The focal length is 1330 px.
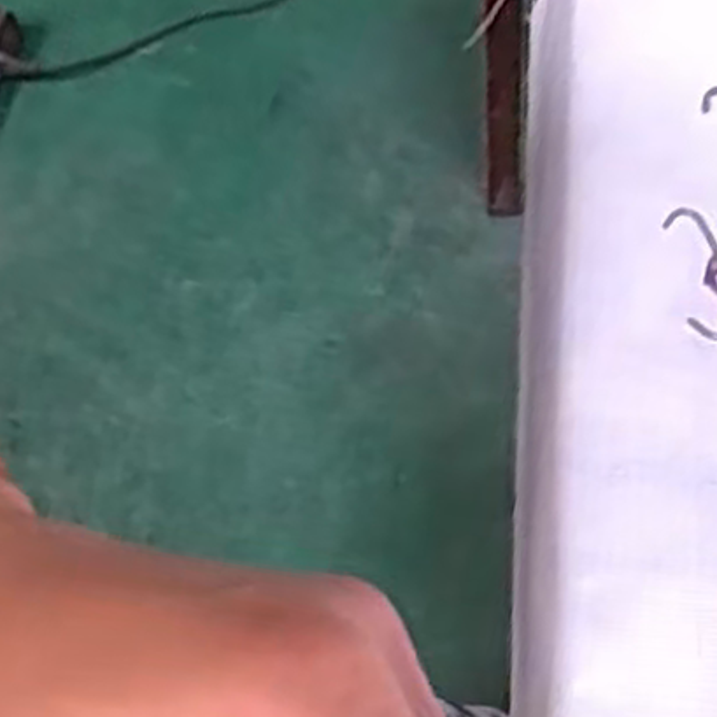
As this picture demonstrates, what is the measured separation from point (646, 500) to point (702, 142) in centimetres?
11.2

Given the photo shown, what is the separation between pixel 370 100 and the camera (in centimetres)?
146.2

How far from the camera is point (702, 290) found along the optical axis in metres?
0.35

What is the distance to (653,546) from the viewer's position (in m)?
0.32

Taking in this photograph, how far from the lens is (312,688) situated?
17.9 cm

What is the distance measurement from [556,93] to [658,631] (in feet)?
0.56

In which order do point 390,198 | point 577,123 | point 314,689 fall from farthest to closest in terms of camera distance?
point 390,198 > point 577,123 > point 314,689

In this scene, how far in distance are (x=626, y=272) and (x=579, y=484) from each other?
0.06 metres

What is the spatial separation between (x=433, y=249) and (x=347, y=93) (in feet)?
0.74

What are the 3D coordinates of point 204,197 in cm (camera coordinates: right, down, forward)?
(-16.2, -16.8, 142.9)

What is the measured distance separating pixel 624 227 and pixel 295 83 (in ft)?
3.79

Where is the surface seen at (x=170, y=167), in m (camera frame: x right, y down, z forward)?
(-0.202, -0.204, 1.469)

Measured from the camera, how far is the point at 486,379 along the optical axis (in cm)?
126.4

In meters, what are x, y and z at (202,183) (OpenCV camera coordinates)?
(-0.165, -0.184, 1.443)

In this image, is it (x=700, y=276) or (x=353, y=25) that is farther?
(x=353, y=25)

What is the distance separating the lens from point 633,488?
32.6cm

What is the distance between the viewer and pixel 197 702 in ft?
0.59

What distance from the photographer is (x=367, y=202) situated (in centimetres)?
139.0

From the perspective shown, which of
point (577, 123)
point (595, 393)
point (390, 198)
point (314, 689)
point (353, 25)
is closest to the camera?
point (314, 689)

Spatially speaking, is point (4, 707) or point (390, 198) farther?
point (390, 198)

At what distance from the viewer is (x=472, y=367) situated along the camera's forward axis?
127.4cm

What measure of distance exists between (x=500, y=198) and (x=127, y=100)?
43.4 centimetres

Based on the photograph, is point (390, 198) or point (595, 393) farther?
point (390, 198)
